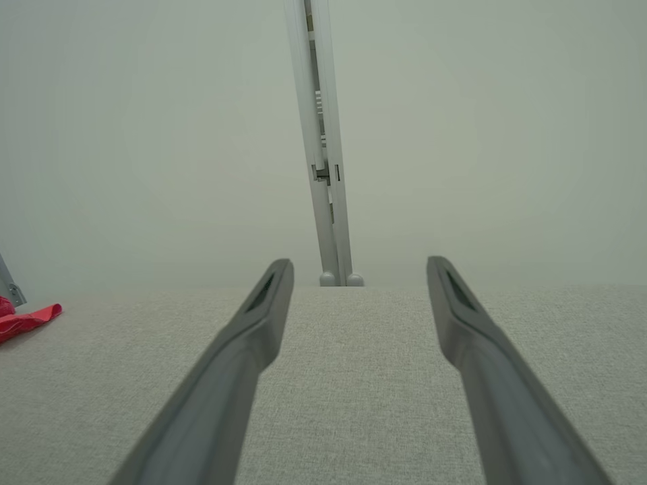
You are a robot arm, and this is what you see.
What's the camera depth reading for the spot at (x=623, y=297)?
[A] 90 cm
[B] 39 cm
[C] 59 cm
[B] 39 cm
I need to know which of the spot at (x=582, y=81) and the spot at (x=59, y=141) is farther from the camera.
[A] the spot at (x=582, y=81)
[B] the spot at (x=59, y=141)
[B] the spot at (x=59, y=141)
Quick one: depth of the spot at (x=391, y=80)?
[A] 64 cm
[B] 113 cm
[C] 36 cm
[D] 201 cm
[A] 64 cm
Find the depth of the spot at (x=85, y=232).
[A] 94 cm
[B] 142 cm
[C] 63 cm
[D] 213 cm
[A] 94 cm
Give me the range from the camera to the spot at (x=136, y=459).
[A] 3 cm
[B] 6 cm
[B] 6 cm
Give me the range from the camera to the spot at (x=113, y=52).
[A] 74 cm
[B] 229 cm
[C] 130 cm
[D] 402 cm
[A] 74 cm
